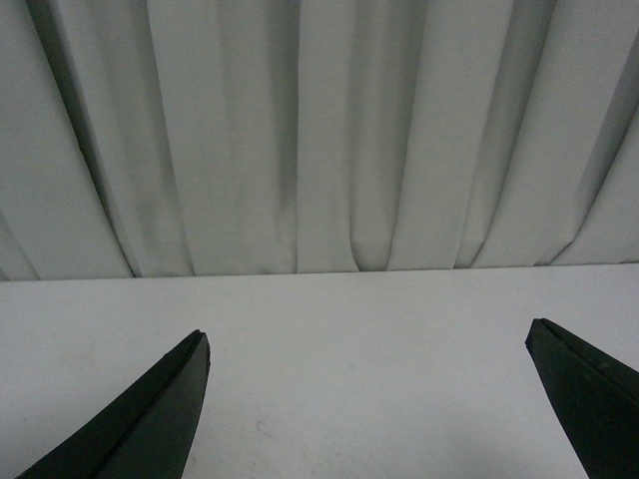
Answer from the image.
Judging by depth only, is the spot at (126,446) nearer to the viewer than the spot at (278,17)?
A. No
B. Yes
B
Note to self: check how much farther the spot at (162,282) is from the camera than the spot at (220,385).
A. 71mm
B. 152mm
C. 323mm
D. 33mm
B
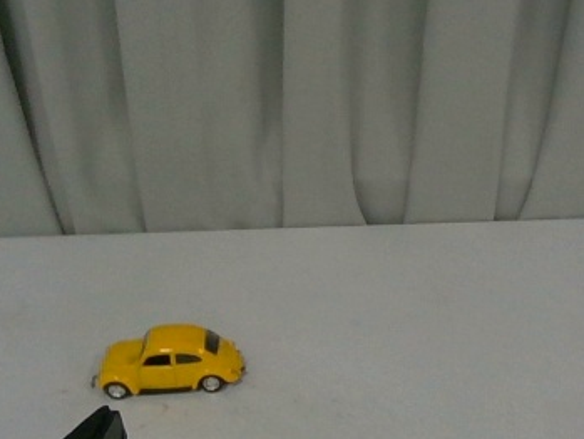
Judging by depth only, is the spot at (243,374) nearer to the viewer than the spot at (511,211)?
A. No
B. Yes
B
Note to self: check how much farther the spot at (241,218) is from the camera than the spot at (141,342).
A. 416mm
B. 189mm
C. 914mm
B
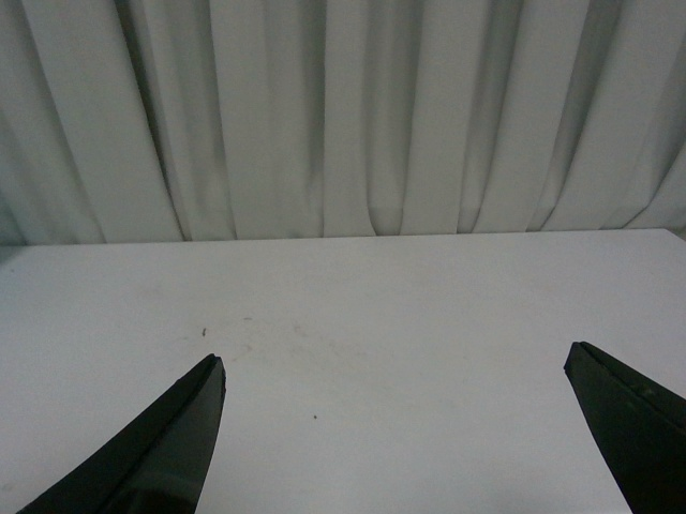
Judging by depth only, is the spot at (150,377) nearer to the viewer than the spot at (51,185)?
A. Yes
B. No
A
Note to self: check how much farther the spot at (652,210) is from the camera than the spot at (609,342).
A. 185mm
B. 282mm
A
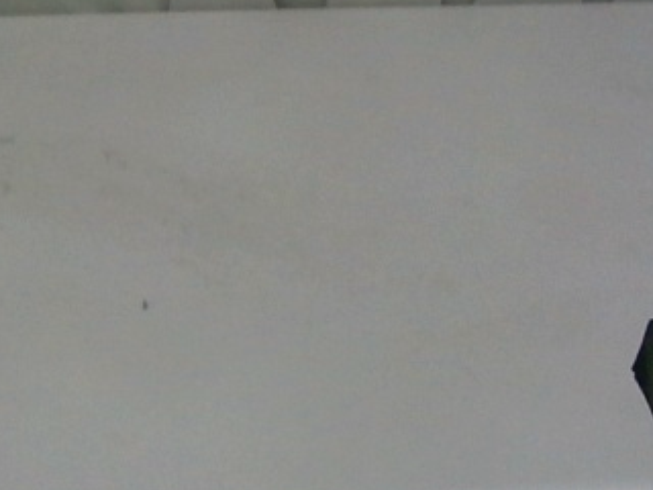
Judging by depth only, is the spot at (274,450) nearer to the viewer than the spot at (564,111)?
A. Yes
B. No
A
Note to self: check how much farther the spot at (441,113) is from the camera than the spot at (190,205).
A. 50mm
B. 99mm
B
